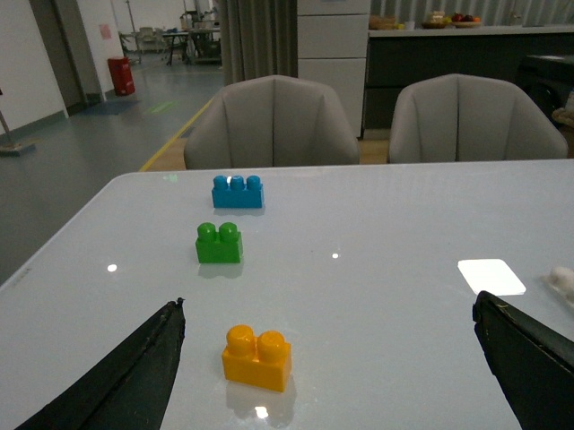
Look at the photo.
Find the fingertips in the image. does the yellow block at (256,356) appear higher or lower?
lower

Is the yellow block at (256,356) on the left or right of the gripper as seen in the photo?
left

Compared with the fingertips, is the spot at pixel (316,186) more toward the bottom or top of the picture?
top

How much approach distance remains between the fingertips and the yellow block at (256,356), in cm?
16.1

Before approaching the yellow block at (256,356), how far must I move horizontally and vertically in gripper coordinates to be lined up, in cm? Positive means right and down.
[-3.8, 22.4]

